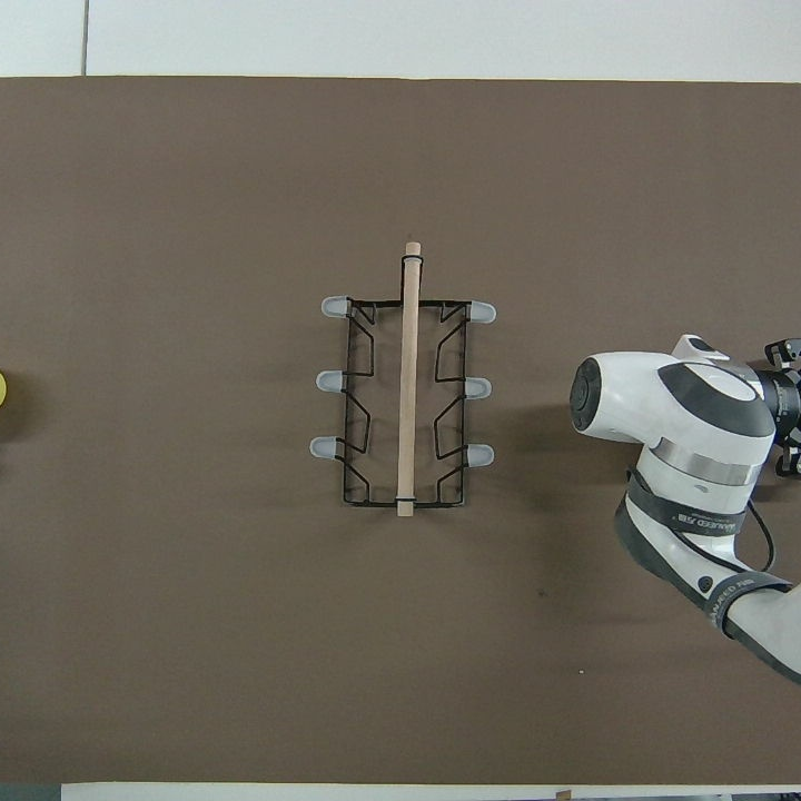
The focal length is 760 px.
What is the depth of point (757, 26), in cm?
91.3
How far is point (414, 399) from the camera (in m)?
0.68
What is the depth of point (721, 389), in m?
0.63
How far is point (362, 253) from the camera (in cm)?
88.1
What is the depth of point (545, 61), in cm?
90.7
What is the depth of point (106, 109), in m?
0.89
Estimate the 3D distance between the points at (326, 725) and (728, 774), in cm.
43.2
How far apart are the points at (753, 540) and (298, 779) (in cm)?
55.9
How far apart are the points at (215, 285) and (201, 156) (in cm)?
15.5
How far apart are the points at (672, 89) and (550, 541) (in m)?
0.55
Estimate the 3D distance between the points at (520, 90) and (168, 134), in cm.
41.4
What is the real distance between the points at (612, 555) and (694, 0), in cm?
66.7
